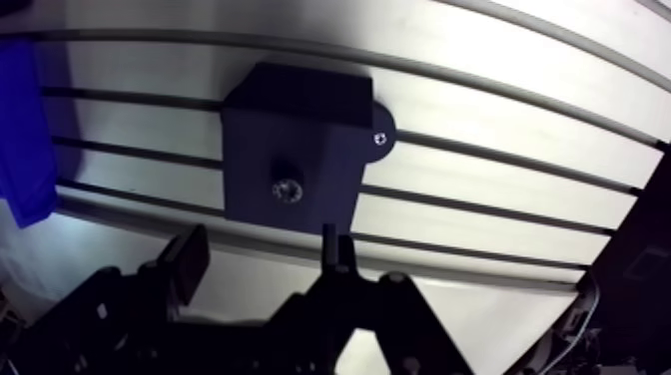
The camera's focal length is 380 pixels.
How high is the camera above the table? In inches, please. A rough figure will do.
9 inches.
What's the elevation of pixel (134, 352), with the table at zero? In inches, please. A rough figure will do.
8 inches.
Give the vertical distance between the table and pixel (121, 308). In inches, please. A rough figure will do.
7 inches.
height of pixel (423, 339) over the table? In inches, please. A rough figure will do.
7 inches.
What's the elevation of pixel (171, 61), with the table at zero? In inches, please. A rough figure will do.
0 inches.
